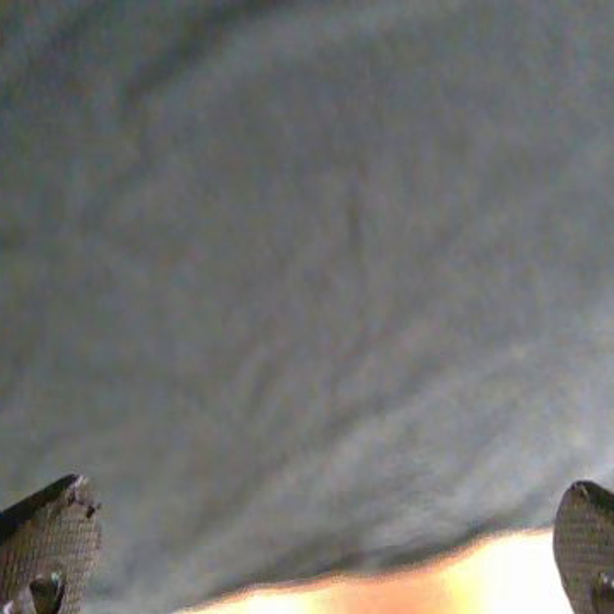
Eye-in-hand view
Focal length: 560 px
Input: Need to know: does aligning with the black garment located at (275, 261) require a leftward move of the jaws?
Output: yes
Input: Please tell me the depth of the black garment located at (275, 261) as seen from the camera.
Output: ~241 millimeters
